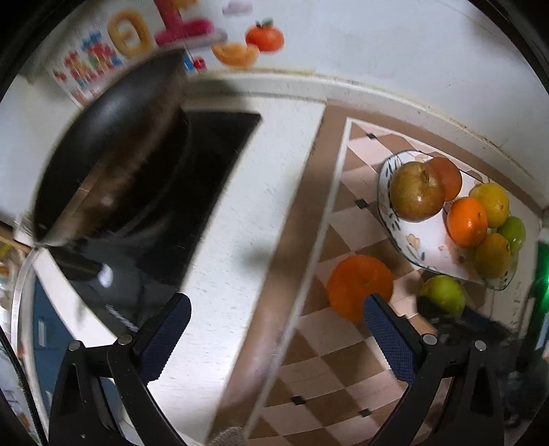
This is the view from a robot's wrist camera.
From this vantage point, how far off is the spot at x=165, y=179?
20.5 cm.
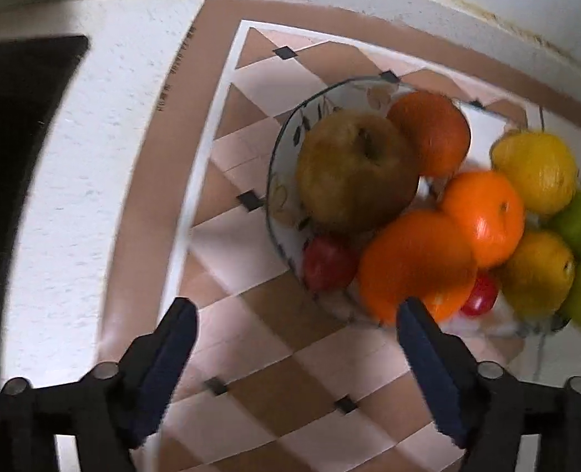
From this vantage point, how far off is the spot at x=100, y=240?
19.9 cm.
